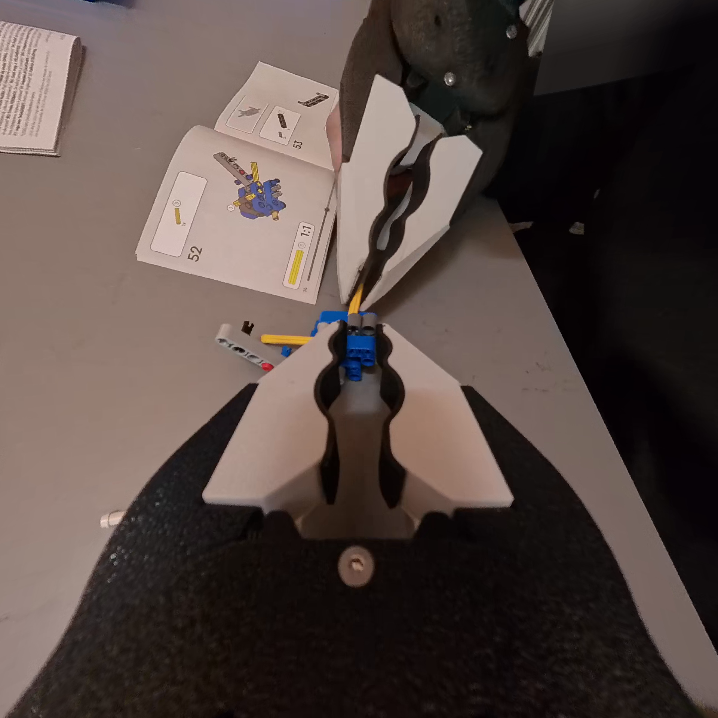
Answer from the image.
Along the optical axis, the folded leaflet at (31, 89) is offset behind the yellow axle at (285, 339) by 1.4 inches.
The scene depth at the point at (193, 179) is 7.4 inches.
Going straight from the yellow axle at (285, 339) to the small blue lego assembly at (360, 347) covers 1.8 inches.
The difference in camera distance, the open instruction booklet at (233, 217) minus the grey beam at (241, 344), is 1.9 inches.
Checking the point at (471, 370) against the small blue lego assembly at (360, 347), the farther from the camera turns out to be the point at (471, 370).
From the lens, the point at (101, 461) is about 5.1 inches away.
In the real scene, the point at (93, 427) and the folded leaflet at (31, 89) are separated by 9.5 inches, point to point.
